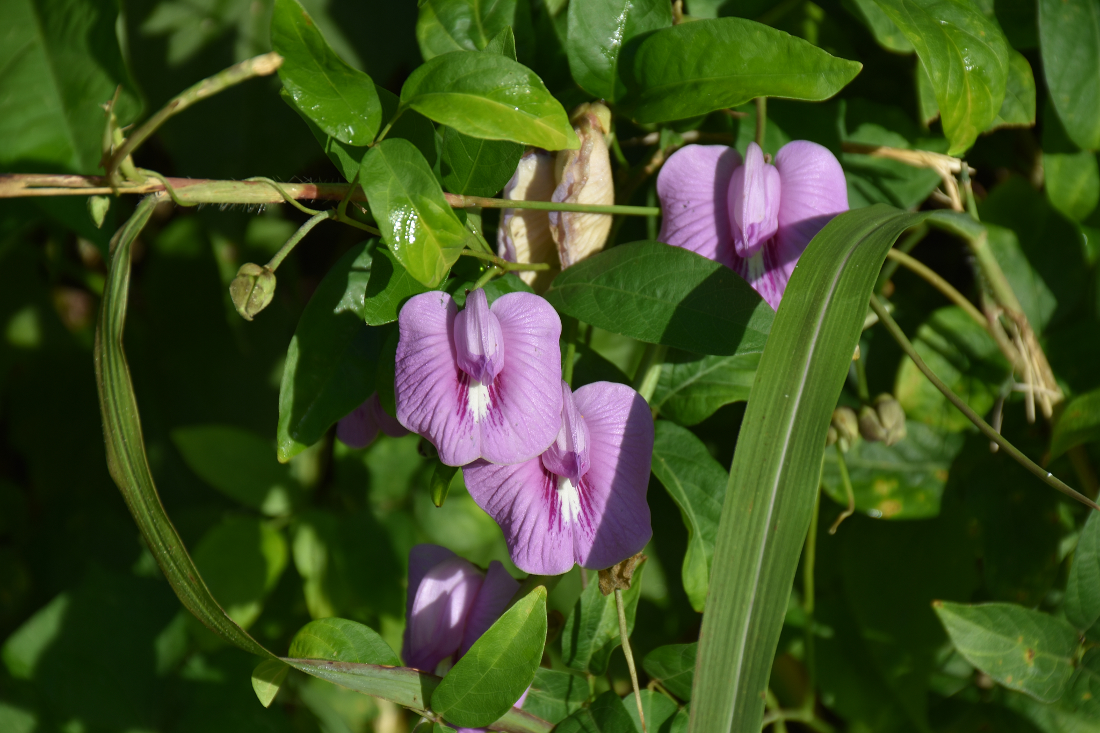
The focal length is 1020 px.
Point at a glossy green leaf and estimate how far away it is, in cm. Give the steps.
Position in the image: (727, 68)
Edges: (628, 79), (859, 64)
Size in pixels = √((859 - 628)² + (79 - 64)²) = 231 px
True size ≈ 5.2 cm
Depth = focal length × true size / size in pixels = 1020 × 5.2 / 231 = 23.0 cm
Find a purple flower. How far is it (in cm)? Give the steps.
Position in the image: (576, 485)
Edges: (514, 561), (644, 399)
Size in pixels = √((644 - 514)² + (561 - 399)²) = 208 px
True size ≈ 4.5 cm
Depth = focal length × true size / size in pixels = 1020 × 4.5 / 208 = 22.1 cm
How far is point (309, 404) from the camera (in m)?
0.231
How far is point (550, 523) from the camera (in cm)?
21.8
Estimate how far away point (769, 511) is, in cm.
19.6
